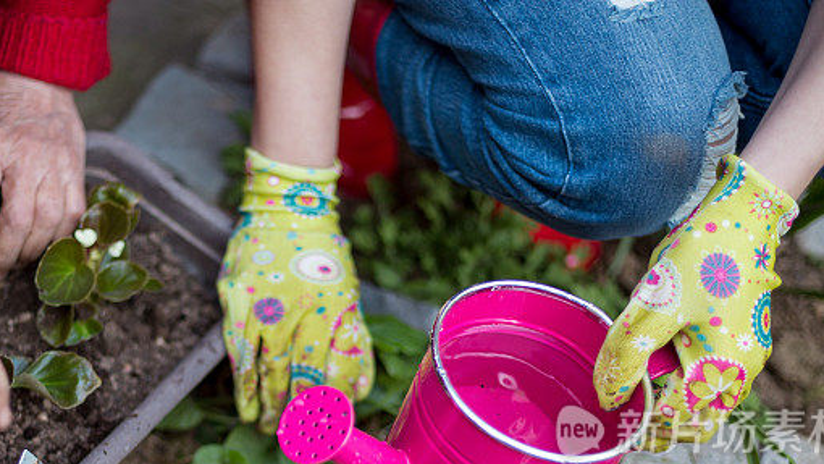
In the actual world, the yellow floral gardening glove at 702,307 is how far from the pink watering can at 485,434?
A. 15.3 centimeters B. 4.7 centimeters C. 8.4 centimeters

A

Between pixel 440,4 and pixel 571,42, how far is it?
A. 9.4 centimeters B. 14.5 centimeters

A

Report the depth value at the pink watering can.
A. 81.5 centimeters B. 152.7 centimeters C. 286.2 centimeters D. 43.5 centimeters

A

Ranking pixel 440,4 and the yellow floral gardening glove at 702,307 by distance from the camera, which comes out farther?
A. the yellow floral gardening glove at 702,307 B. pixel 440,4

B

